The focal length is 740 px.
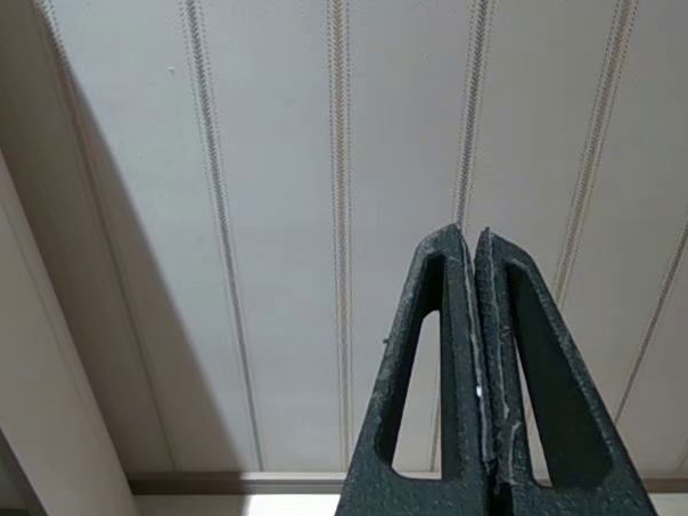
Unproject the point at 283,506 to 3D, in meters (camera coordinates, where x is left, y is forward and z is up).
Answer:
(0.086, 1.059, -0.357)

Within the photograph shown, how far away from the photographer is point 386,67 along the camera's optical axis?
64.6 centimetres

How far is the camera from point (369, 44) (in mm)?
634

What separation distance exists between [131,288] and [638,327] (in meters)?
0.573

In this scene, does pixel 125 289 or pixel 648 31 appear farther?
pixel 125 289

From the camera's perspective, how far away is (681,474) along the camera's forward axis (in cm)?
98.0

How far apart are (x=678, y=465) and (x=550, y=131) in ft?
1.858

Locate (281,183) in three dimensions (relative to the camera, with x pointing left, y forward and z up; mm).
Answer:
(59, 737, 72)

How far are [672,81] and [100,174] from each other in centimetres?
54.3

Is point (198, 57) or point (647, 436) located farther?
point (647, 436)

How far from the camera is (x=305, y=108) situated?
26.80 inches

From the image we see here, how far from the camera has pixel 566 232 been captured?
73.7 centimetres

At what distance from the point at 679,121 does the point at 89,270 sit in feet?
2.058

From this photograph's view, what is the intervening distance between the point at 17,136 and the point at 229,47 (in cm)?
23.6

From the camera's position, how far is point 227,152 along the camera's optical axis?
72.0cm

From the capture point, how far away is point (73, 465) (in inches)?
32.98

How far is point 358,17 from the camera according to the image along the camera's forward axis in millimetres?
620

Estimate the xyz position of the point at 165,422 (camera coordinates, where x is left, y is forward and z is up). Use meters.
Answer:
(0.238, 1.012, -0.222)

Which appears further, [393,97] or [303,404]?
[303,404]

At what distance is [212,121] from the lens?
2.299 ft

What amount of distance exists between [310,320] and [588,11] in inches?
17.69
